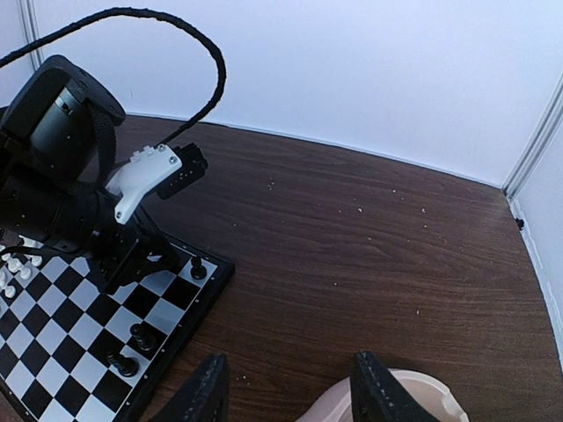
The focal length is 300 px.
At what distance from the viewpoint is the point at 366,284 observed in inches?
13.42

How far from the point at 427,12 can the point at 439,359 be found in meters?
0.50

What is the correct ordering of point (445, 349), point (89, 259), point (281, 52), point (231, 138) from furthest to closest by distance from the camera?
point (231, 138)
point (281, 52)
point (445, 349)
point (89, 259)

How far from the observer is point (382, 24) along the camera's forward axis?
0.41 metres

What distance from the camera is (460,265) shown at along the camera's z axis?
0.37m

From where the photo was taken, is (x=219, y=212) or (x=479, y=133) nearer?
(x=219, y=212)

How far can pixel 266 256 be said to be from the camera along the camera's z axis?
35.8 cm

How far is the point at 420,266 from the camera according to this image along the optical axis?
0.37 meters

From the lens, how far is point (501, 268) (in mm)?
372

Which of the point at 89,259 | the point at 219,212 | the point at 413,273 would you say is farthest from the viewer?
the point at 219,212

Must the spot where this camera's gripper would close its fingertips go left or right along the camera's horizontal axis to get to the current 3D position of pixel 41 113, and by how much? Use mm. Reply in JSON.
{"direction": "left", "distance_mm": 142}

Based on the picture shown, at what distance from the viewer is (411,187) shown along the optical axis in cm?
48.5

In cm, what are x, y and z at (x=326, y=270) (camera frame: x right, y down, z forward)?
(4.9, 7.4, 35.1)

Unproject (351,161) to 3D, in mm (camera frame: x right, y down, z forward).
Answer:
(117, -85, 521)

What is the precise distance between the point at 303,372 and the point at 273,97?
1.524 feet

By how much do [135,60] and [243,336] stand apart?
1.885 feet

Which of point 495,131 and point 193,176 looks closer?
point 193,176

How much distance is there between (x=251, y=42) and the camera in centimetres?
47.3

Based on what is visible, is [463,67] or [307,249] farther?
[463,67]

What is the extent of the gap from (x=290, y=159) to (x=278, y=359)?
0.33 metres

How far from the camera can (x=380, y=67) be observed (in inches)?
18.13

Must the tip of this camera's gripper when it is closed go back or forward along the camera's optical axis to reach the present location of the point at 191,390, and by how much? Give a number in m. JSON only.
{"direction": "back", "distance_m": 0.025}

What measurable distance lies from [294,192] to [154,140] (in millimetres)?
286

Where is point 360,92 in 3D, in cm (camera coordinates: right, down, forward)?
(13.4, -20.9, 50.0)

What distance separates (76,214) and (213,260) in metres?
0.17

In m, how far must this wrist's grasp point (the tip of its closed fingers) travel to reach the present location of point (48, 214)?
0.18

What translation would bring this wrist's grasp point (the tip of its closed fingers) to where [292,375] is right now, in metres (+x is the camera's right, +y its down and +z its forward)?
(0.005, 0.106, 0.165)
